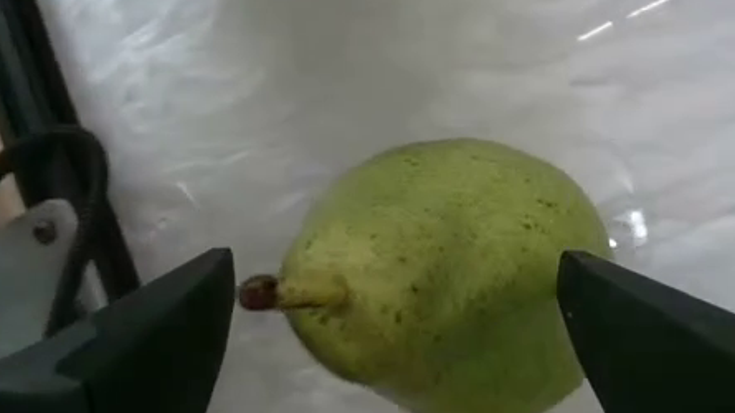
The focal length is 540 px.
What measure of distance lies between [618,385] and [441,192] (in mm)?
50

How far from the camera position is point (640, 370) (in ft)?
0.274

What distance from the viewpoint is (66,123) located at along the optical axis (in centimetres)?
20.2

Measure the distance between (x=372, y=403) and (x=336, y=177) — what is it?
3.23 inches

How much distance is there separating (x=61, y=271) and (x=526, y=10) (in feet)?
0.598

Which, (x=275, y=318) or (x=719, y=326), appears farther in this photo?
(x=275, y=318)

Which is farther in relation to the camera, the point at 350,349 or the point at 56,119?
the point at 56,119

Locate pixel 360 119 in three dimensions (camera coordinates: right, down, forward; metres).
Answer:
(-0.003, -0.031, 0.189)

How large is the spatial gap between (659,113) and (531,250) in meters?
0.090

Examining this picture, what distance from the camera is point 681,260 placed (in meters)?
0.176

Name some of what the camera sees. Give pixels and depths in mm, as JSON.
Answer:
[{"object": "green pear", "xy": [453, 281], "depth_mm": 109}]

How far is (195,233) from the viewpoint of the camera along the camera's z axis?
202mm

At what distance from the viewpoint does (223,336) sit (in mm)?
100

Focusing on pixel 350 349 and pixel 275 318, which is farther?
pixel 275 318

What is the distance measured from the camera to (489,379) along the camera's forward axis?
11.7cm

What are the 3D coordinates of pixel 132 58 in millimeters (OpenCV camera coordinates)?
(-91, -57, 202)

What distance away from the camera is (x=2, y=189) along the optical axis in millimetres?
198

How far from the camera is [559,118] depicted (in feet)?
0.586
